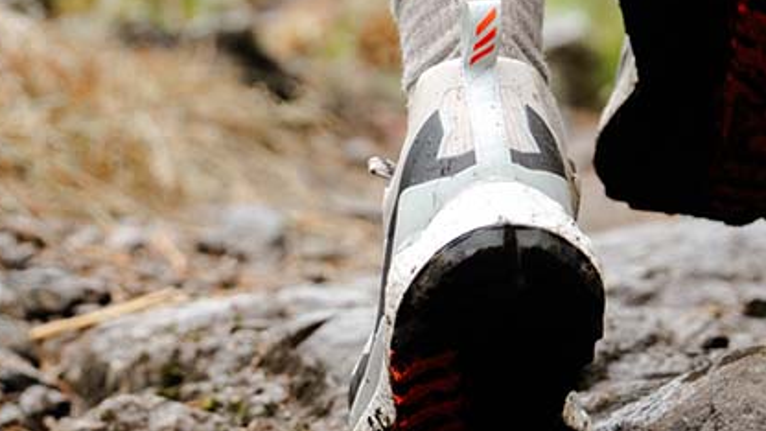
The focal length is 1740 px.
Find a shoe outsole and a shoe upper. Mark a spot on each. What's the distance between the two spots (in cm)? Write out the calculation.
Shoe outsole: at (713, 41), depth ≈ 73.5 cm
Shoe upper: at (470, 153), depth ≈ 68.4 cm
Difference in the image plane ≈ 10.8 cm
Depth difference = 73.5 - 68.4 = 5.1 cm
Distance = √(difference in the image plane² + depth difference²) = √(10.8² + 5.1²) = 11.9 cm
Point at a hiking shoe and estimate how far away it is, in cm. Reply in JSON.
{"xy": [474, 271], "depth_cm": 61.9}
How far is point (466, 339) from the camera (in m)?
0.625
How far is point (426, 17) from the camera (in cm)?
72.5
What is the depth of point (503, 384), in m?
0.641
